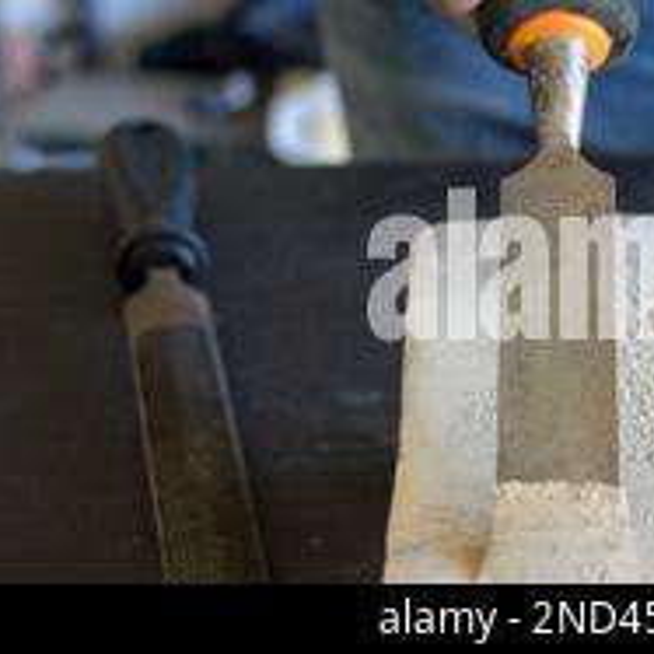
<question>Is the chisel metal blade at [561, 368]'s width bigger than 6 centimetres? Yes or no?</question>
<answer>no</answer>
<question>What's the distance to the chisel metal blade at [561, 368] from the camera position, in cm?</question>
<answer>The chisel metal blade at [561, 368] sits about 93.0 centimetres away.</answer>
